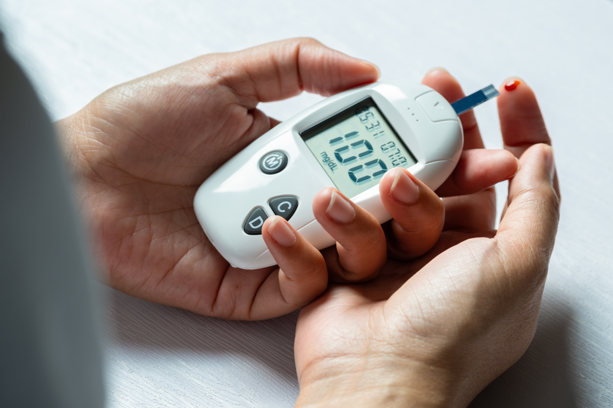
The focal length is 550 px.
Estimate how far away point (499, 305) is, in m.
0.161
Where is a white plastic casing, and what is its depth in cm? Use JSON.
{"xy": [308, 173], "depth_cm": 19.2}
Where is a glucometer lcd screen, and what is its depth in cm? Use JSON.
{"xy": [357, 147], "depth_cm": 19.8}
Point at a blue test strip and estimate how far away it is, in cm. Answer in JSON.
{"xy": [474, 100], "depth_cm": 20.5}
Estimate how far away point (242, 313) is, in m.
0.192
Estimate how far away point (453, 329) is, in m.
0.157
